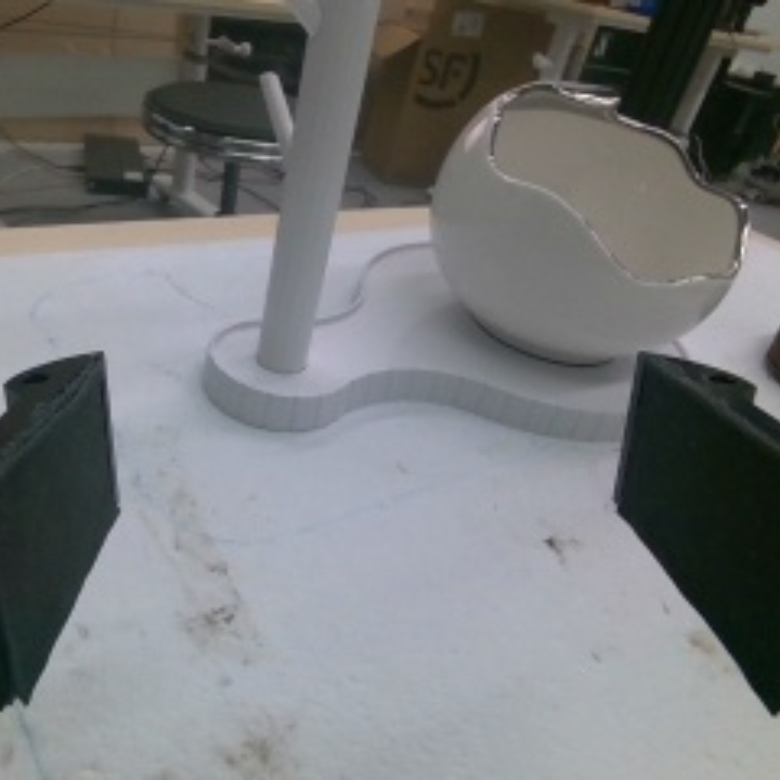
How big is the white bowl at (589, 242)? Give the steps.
Real size ≈ 12.2 cm
Opposite edges: (471, 123), (680, 332)
Size in pixels = √((680 - 471)² + (332 - 123)²) = 296 px
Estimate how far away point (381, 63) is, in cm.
267.5
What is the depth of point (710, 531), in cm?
8.7
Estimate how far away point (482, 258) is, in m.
0.29
